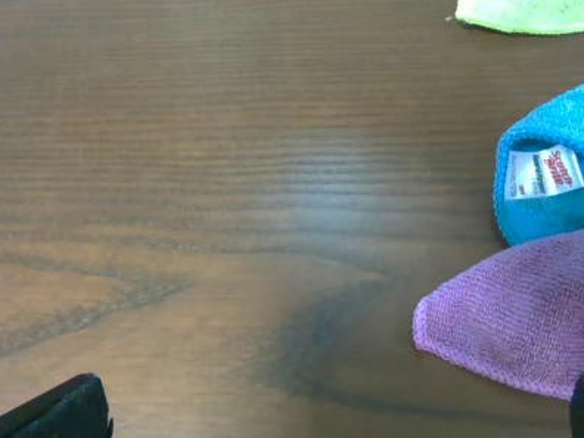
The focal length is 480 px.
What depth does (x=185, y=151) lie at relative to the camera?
0.734 ft

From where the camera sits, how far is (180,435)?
0.168 m

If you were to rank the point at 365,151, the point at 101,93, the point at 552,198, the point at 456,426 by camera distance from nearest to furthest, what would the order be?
1. the point at 456,426
2. the point at 552,198
3. the point at 365,151
4. the point at 101,93

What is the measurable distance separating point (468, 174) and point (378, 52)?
0.269ft

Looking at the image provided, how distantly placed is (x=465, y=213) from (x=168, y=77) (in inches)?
6.20

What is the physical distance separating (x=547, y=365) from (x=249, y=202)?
13.1 centimetres

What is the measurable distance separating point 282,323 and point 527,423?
95 mm

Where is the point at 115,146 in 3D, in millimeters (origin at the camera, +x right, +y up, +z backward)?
(-80, 33, -228)

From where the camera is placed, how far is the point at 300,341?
0.179 meters

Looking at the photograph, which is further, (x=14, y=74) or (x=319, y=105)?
(x=14, y=74)

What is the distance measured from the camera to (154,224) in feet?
0.681

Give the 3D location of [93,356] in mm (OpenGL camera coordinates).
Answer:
(-74, -51, -184)

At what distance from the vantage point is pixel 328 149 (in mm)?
218

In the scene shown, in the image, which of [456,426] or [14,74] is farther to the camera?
[14,74]

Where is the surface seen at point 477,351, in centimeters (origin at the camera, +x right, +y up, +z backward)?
(6.6, -4.7, -16.3)

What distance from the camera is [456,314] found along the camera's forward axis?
16.8cm

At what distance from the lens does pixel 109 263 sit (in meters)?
0.201

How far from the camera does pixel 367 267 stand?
0.190 m

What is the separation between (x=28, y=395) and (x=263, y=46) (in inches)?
7.36

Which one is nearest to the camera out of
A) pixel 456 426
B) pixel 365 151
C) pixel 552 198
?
pixel 456 426

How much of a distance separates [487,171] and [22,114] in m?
0.220

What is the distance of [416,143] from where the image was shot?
21.5 cm

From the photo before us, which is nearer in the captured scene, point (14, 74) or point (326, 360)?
point (326, 360)
